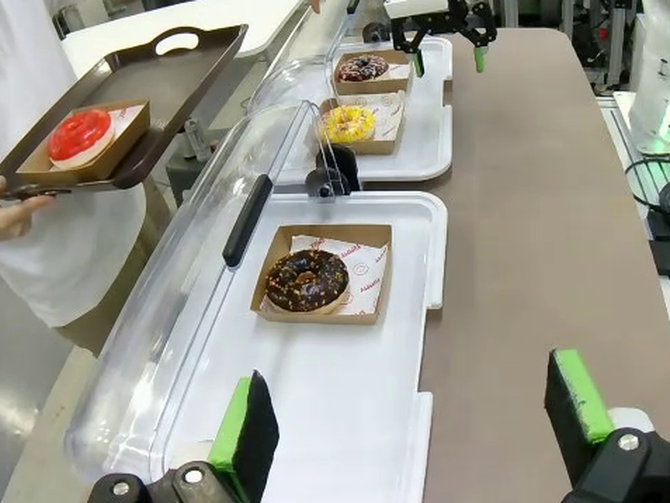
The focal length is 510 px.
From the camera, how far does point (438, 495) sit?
40.0cm

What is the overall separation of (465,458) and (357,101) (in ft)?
2.030

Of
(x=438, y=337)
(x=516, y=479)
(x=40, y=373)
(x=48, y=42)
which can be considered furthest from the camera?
(x=40, y=373)

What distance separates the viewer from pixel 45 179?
1.629 feet

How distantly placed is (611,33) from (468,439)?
2.425 m

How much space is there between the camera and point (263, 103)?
0.567 meters

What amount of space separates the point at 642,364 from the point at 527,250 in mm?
193

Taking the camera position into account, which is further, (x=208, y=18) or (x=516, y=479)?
(x=208, y=18)

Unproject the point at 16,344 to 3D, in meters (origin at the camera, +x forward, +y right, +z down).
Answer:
(1.854, -1.362, 0.410)

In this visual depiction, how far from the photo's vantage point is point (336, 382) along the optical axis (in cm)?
49.3

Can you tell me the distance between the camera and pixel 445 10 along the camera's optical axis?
0.547 metres

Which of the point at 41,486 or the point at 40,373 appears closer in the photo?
the point at 41,486

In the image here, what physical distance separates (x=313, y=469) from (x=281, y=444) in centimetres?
4.2

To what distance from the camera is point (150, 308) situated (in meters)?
0.382

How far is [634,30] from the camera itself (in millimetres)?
2078

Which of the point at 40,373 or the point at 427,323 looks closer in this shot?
the point at 427,323

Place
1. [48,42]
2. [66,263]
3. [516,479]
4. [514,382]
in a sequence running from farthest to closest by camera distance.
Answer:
[66,263], [48,42], [514,382], [516,479]

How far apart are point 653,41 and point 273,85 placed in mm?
721

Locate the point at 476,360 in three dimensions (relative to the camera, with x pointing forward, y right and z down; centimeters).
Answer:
(48.4, 14.0, 10.9)

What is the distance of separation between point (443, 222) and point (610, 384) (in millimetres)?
265

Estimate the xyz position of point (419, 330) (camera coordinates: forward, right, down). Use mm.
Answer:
(503, 84, 80)

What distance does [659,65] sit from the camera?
77.3 centimetres

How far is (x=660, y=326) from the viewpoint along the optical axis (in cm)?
45.7
